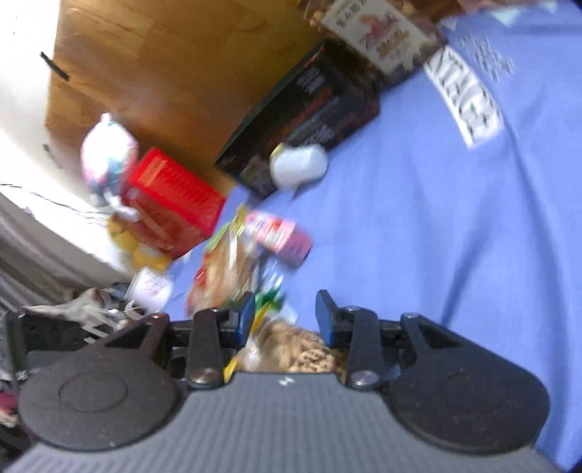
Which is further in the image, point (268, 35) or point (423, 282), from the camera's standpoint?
point (268, 35)

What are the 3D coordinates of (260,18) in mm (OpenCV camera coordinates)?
(-31, -300, 290)

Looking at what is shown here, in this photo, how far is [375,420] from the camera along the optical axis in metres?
0.041

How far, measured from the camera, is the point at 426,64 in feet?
0.578

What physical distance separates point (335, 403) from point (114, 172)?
512 mm

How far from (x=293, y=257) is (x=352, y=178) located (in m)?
0.072

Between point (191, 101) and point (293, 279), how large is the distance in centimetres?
40.0

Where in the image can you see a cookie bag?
[295, 351]

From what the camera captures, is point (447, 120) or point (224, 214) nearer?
point (447, 120)

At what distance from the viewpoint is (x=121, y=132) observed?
0.417 meters

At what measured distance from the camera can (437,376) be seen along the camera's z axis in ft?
0.163

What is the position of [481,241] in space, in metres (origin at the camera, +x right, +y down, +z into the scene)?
(0.075, 0.003, 0.082)

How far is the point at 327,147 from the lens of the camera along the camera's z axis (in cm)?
24.6

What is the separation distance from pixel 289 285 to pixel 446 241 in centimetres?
11.1

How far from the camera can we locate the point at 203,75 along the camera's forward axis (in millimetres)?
380

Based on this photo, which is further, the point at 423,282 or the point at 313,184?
the point at 313,184

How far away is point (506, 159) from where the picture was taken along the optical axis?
8.3cm

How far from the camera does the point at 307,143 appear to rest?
0.252 meters
